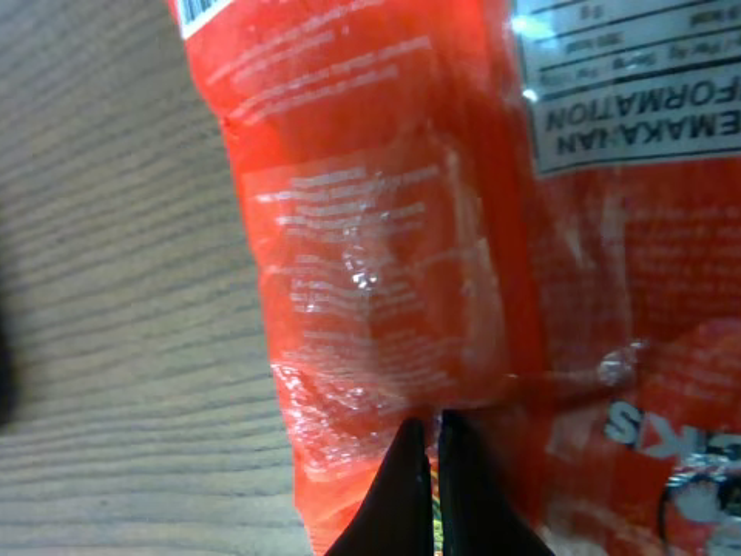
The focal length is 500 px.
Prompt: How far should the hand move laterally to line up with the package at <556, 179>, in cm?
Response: Approximately 2 cm to the right.

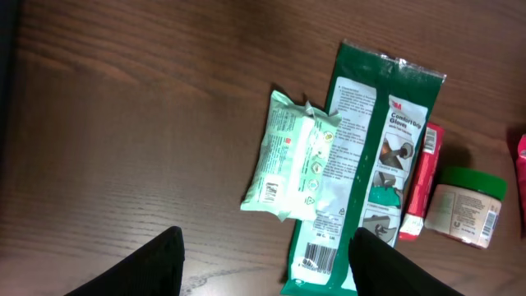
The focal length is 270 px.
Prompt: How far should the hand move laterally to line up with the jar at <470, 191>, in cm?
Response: Approximately 24 cm to the right.

